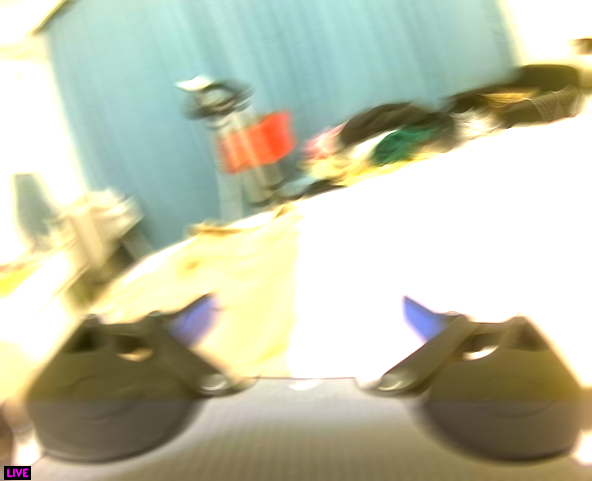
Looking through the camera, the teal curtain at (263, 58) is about 4.7 feet away.
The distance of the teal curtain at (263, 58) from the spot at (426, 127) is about 3.2 feet.
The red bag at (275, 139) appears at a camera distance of 4.1 feet.
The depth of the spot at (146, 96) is 5.1 feet.
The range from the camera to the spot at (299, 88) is 4.9 feet.
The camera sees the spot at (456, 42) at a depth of 4.0 feet.
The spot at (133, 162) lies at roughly 5.7 feet from the camera.
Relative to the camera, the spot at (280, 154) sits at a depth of 4.3 feet.
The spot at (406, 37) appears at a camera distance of 4.2 feet.
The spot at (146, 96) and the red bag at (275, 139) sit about 3.4 feet from each other.
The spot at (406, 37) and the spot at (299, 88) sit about 2.3 feet from each other.
